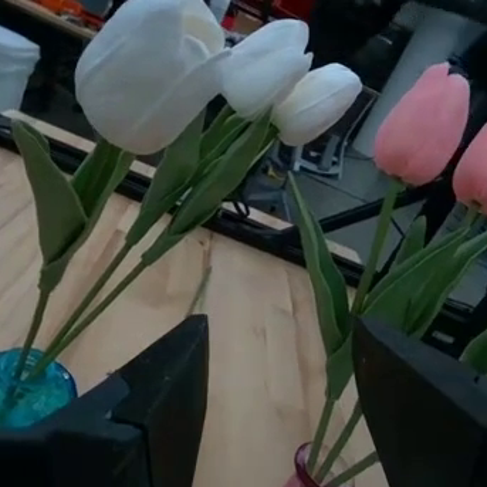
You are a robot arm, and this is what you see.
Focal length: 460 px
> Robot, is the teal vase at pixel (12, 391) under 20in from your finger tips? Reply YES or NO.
YES
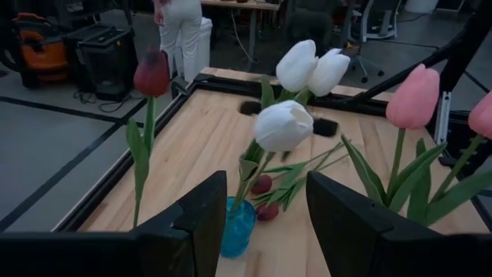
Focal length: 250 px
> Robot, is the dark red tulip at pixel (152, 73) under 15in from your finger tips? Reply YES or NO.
YES
